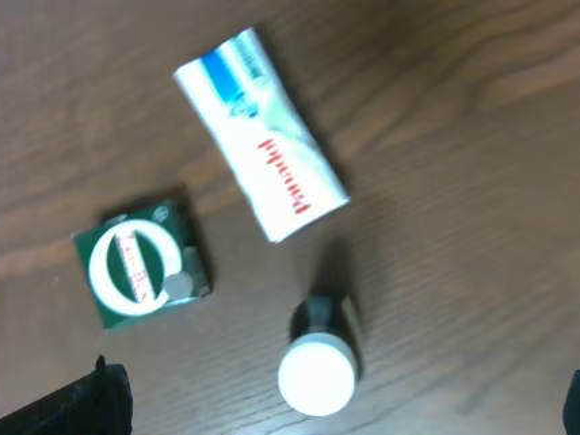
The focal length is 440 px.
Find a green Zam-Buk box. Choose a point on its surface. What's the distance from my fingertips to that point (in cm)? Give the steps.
Where the fingertips would meet: pixel (346, 403), depth: about 9.5 cm
Green Zam-Buk box: pixel (138, 252), depth: about 26.1 cm
Forward = object depth - fingertip depth = 26.1 - 9.5 = 16.6 cm
Right of the fingertips: about -12.4 cm
Down from the fingertips: about -2.8 cm
Distance = sqrt(forward^2 + right^2 + down^2) = sqrt(16.6^2 + (-12.4)^2 + (-2.8)^2) = 20.9 cm
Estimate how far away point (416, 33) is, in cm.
28.4
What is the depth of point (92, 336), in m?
0.29
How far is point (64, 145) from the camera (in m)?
0.29
